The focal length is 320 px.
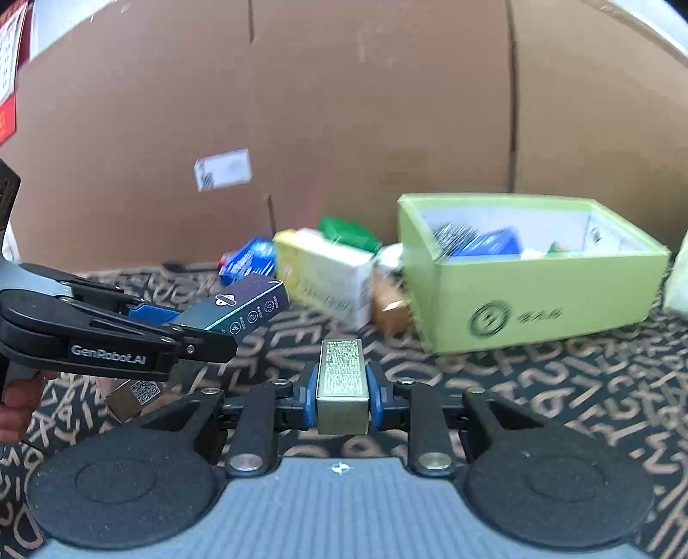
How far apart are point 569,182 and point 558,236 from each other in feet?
0.347

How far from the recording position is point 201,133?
36.0cm

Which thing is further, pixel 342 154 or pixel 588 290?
pixel 342 154

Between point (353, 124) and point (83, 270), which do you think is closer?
point (353, 124)

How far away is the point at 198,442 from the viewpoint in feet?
0.209

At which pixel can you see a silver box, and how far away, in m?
[342,379], 0.114 m

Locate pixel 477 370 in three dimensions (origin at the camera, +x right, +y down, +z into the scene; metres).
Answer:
(0.110, 0.063, 0.232)

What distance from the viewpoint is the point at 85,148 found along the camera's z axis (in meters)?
0.354

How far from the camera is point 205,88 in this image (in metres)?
0.328

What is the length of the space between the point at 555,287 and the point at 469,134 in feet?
0.811

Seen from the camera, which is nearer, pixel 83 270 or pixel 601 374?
pixel 601 374

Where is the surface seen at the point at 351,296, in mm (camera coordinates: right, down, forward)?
(12, 5, 278)

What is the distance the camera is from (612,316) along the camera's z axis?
0.233 meters

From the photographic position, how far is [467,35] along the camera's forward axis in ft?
0.936

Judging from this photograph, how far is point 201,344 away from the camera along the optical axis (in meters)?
0.148

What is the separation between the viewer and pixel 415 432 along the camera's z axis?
6.8 cm

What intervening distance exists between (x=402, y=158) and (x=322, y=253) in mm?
191

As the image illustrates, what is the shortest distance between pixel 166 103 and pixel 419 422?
1.518ft
